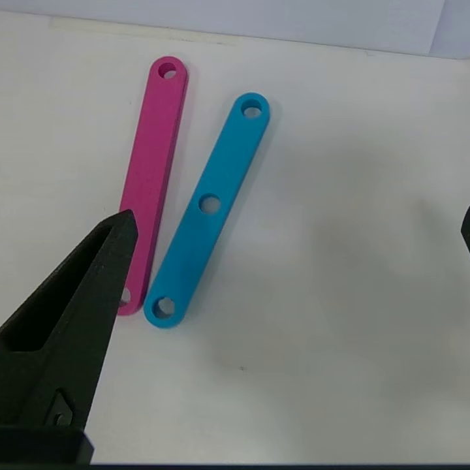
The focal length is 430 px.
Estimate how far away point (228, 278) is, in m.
0.194
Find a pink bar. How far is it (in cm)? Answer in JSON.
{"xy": [155, 141], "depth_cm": 20.4}
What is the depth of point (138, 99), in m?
0.217
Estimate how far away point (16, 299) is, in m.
0.196
